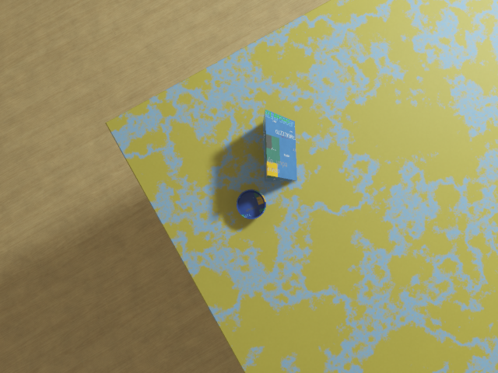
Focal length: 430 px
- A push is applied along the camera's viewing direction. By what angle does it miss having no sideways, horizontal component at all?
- 7 deg
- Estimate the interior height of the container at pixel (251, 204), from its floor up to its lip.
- 1.9cm
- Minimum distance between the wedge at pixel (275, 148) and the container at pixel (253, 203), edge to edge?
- 2.6cm
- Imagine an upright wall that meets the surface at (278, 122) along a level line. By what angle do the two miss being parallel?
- 36 deg
